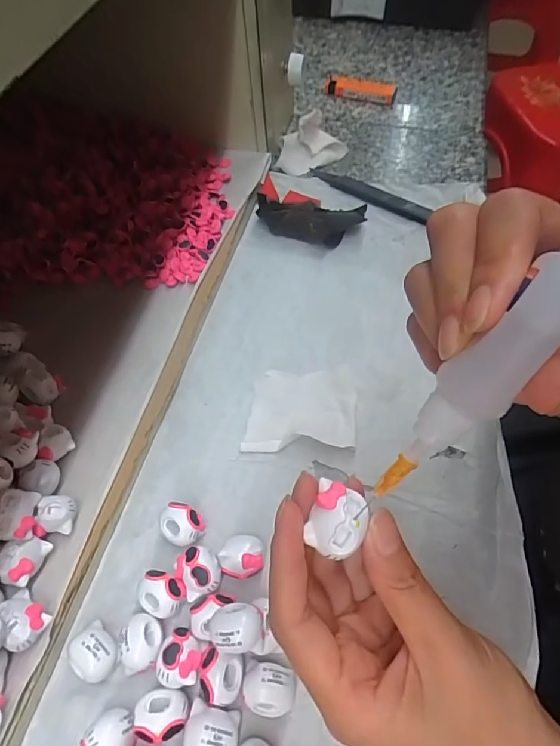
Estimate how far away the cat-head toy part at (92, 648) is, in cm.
23.7
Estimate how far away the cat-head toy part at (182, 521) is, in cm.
27.0
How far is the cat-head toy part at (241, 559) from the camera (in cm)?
26.1
